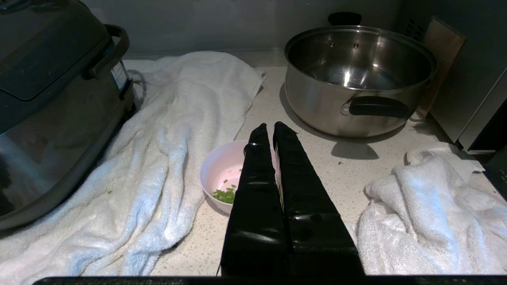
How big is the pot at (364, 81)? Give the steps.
True span ≈ 20.4 cm
Edges: (285, 81), (429, 81)
Apparent span = 429 − 285 = 144 px
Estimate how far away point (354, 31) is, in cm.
46.6
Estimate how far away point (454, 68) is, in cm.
37.5
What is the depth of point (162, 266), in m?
0.303
